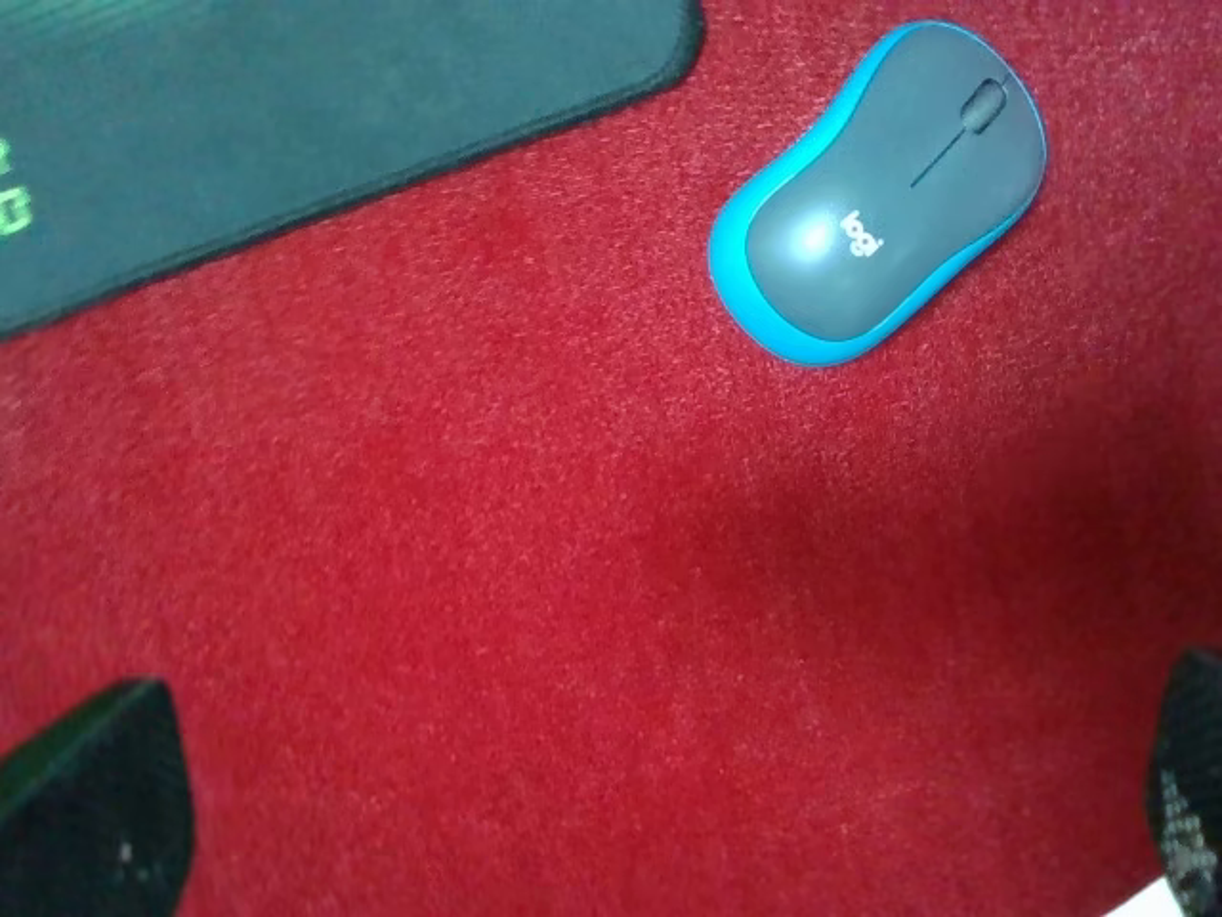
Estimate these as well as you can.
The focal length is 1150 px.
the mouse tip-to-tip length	9.1 cm.
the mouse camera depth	27.9 cm.
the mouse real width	5.1 cm.
